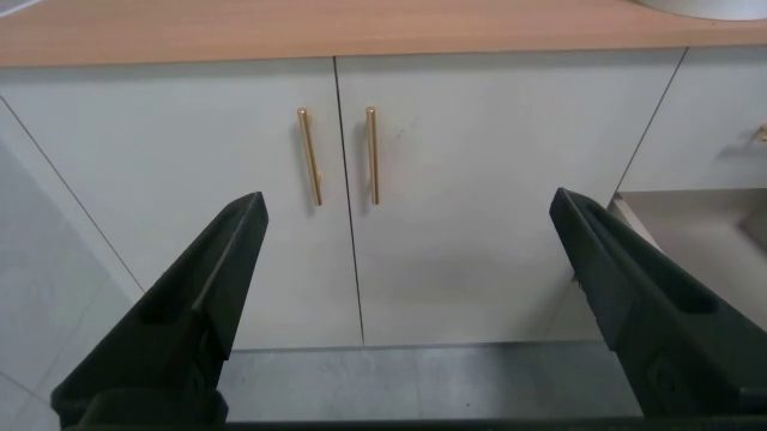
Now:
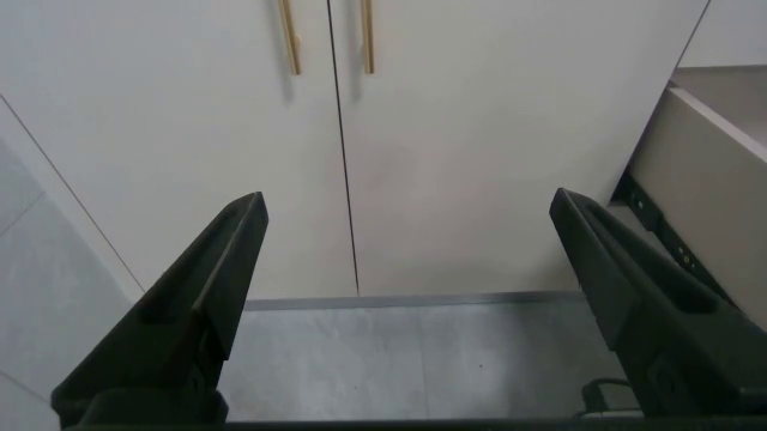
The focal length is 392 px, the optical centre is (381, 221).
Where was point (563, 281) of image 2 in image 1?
[541, 332]
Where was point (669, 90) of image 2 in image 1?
[614, 199]
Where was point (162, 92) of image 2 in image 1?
[210, 210]
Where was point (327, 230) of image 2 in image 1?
[338, 298]
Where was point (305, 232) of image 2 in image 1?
[319, 300]
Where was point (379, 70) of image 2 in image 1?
[382, 194]
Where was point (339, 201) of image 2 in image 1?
[349, 279]
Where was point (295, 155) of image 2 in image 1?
[314, 248]
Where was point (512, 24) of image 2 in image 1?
[486, 165]
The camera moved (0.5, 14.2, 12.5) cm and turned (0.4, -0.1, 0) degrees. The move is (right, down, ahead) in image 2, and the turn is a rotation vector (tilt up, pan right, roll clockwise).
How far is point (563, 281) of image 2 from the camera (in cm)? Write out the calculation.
Same point in image 1: (541, 332)
Lens distortion: small
Corrected for the turn = (541, 332) rotated by (-0.4, 0.1, 0) degrees = (542, 335)
Parallax in y = 335 - 281 = 54 px
Pixels from centre = 335 - 221 = 114 px
Depth = (focal length · move down - pixels from centre · move ahead) / parallax = (392 · 14.2 - 114 · 12.5) / 54 = (5566.4 - 1425) / 54 = 4141.4 / 54 = 76.7 cm
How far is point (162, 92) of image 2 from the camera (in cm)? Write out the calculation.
Same point in image 1: (210, 210)
Lens distortion: small
Corrected for the turn = (210, 210) rotated by (-0.4, 0.1, 0) degrees = (211, 213)
Parallax in y = 213 - 92 = 121 px
Pixels from centre = 213 - 221 = -8 px
Depth = (focal length · move down - pixels from centre · move ahead) / parallax = (392 · 14.2 - (-8) · 12.5) / 121 = (5566.4 - (-100)) / 121 = 5666.4 / 121 = 46.8 cm
